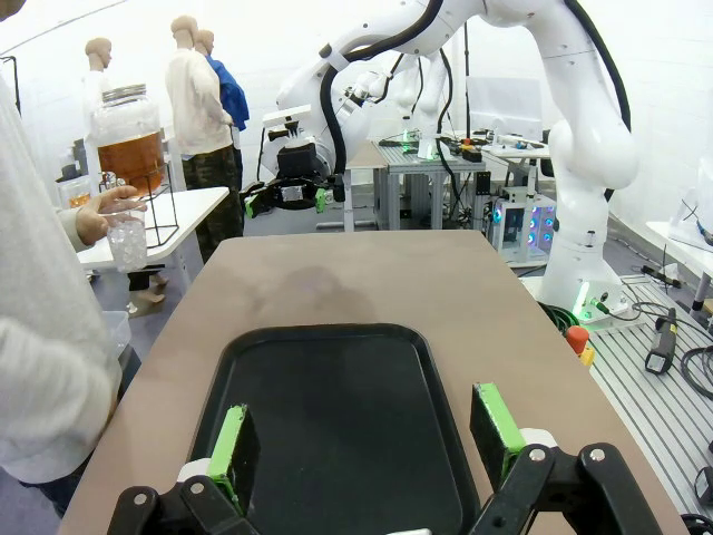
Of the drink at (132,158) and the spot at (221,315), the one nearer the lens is the spot at (221,315).
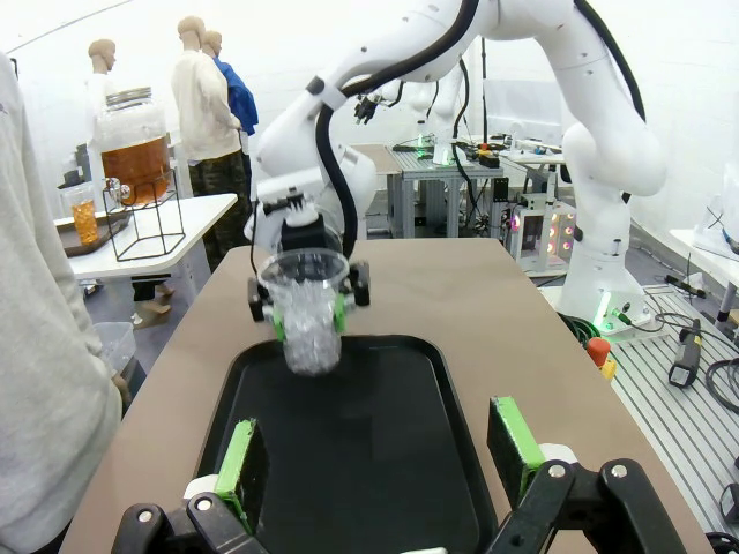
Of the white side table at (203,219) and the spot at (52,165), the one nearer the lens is the white side table at (203,219).
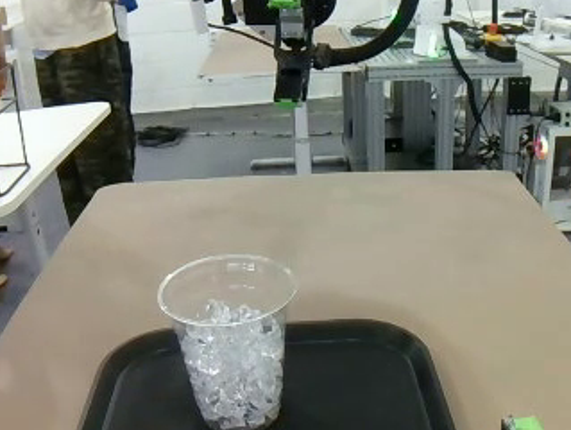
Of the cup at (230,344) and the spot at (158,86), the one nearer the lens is the cup at (230,344).
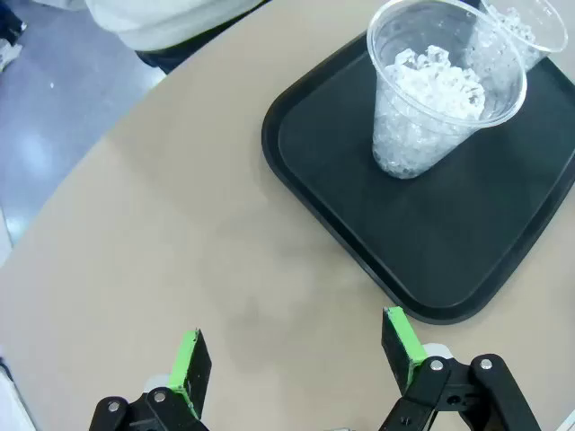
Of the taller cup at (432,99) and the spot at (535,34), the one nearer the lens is the taller cup at (432,99).
